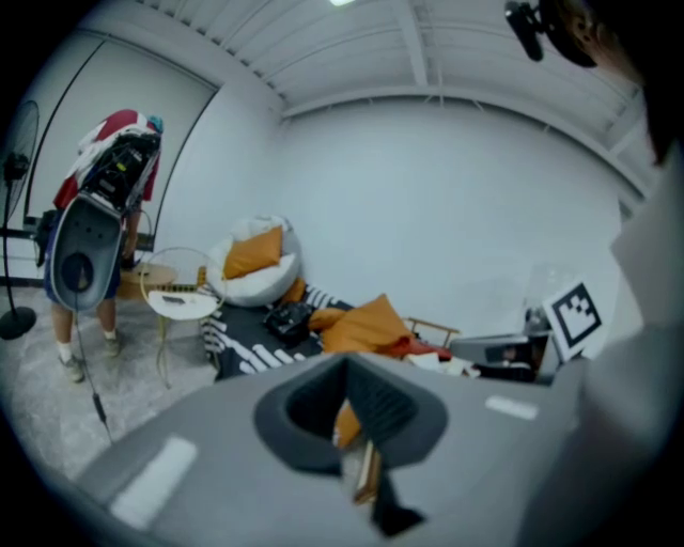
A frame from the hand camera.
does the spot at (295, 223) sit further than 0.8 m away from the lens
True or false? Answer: True
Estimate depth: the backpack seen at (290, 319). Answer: Approx. 0.97 m
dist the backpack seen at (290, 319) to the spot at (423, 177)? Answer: Approx. 1.40 m
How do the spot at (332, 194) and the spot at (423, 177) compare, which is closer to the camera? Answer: The spot at (423, 177)
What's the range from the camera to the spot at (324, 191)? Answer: Approx. 1.43 m
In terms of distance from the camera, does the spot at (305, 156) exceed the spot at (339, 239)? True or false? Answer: True
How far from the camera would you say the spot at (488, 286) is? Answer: Approx. 0.84 m
